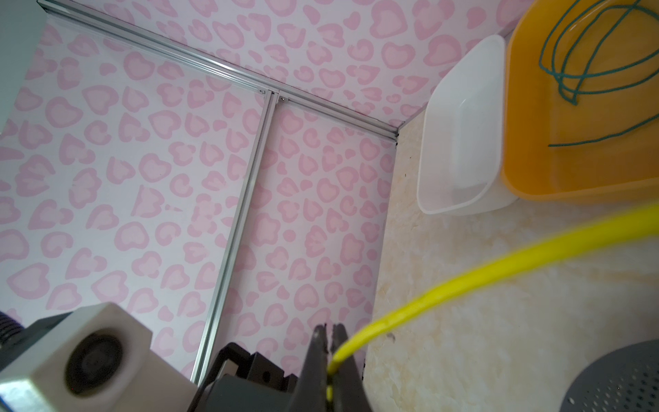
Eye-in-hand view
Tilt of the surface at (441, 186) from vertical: 10°
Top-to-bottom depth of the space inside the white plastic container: 6.8 cm
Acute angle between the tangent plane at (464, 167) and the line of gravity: 87°
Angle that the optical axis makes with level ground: 14°
